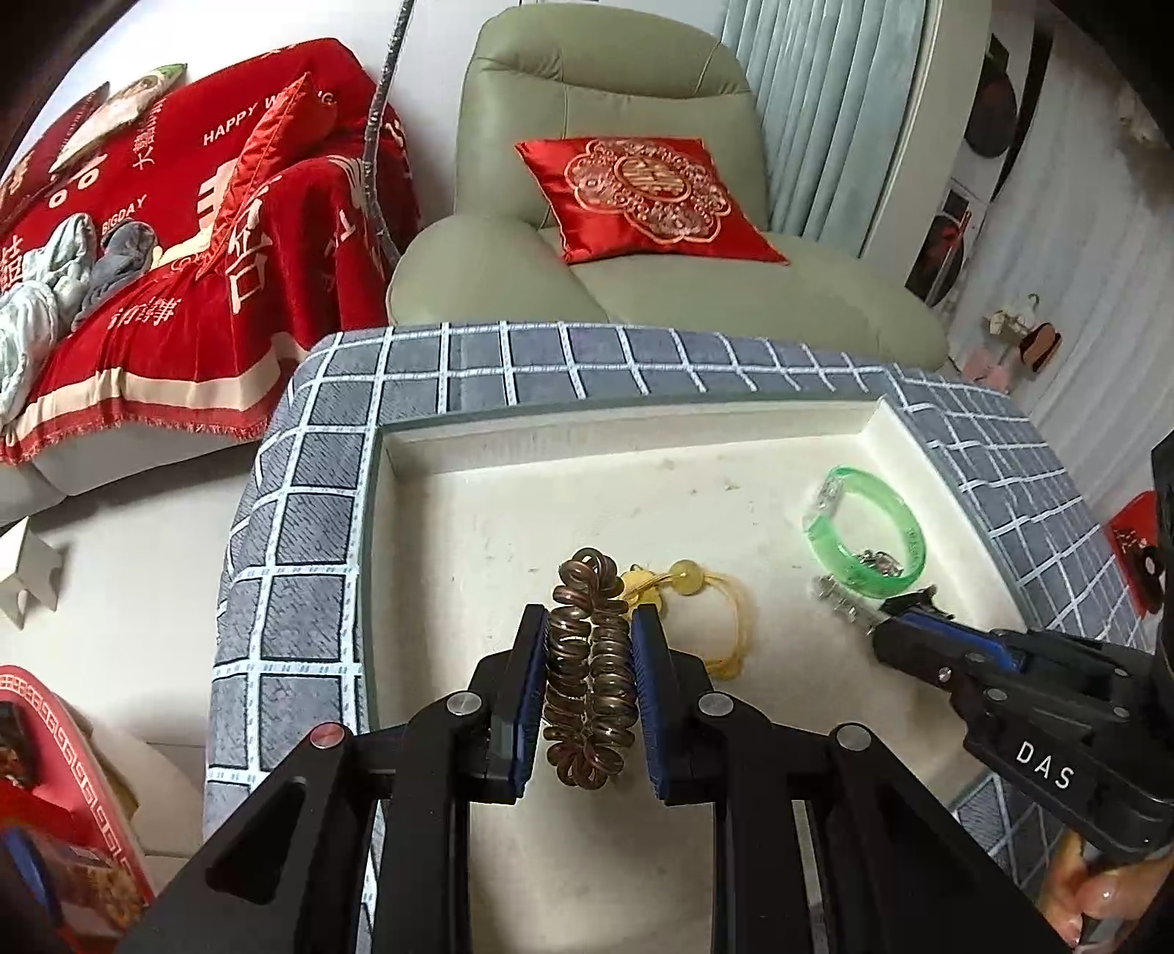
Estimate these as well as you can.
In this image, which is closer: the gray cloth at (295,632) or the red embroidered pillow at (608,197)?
gray cloth
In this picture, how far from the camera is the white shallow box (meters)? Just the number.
0.184
